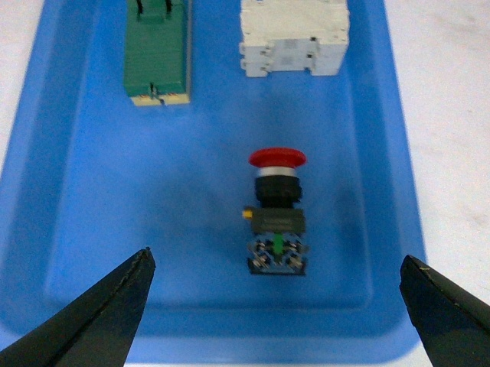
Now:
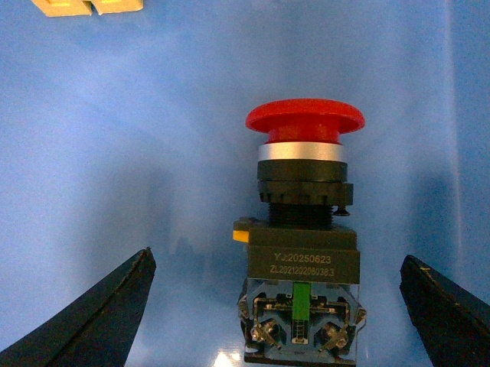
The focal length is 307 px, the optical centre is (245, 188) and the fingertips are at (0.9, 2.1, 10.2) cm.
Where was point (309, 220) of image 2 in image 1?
[281, 205]
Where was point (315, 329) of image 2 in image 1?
[285, 258]
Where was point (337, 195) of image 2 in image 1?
[293, 192]
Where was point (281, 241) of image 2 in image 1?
[267, 214]
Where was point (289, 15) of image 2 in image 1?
[269, 105]
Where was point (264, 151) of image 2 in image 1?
[258, 172]
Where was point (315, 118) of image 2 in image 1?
[282, 156]
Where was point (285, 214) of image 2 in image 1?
[269, 202]
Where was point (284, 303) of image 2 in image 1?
[270, 245]
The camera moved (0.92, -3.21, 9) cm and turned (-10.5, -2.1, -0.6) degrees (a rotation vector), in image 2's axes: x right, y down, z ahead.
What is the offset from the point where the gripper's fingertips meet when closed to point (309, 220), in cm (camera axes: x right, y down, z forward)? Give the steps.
Match in image 1: (281, 205)
Lens distortion: small
With the camera's turn undone = (281, 205) rotated by (10.5, 2.1, 0.6) degrees = (293, 149)
Shift in y = 149 - 220 = -71 px
Pixels from centre = 149 - 188 = -39 px
Depth = (focal length * move down - pixels from centre * move ahead) / shift = (307 * (-3.21) - (-39) * 9) / (-71) = (-985.47 - (-351)) / (-71) = -634.47 / (-71) = 8.9 cm
Right of the camera = (x - centre x) * depth / focal length = (309 - 245) * 8.9 / 307 = 1.9 cm
Down from the camera = (y - centre y) * depth / focal length = (220 - 188) * 8.9 / 307 = 0.9 cm
From the fingertips = (right, down, depth) - fingertips = (1.9, 0.9, 8.9) - (0.9, 2.1, 10.2) = (1.0, -1.2, -1.3) cm
Would closing now pinch that exact spot? maybe
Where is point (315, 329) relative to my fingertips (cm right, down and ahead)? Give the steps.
Match in image 1: (285, 258)
Lens distortion: small
With the camera's turn undone = (285, 258) rotated by (10.5, 2.1, 0.6) degrees = (295, 201)
Shift in y = 201 - 329 = -128 px
Pixels from centre = 201 - 188 = 13 px
Depth = (focal length * move down - pixels from centre * move ahead) / shift = (307 * (-3.21) - 13 * 9) / (-128) = (-985.47 - 117) / (-128) = -1102.47 / (-128) = 8.6 cm
Right of the camera = (x - centre x) * depth / focal length = (315 - 245) * 8.6 / 307 = 2.0 cm
Down from the camera = (y - centre y) * depth / focal length = (329 - 188) * 8.6 / 307 = 3.9 cm
From the fingertips = (right, down, depth) - fingertips = (2.0, 3.9, 8.6) - (0.9, 2.1, 10.2) = (1.1, 1.8, -1.6) cm
Would closing now pinch that exact spot? yes
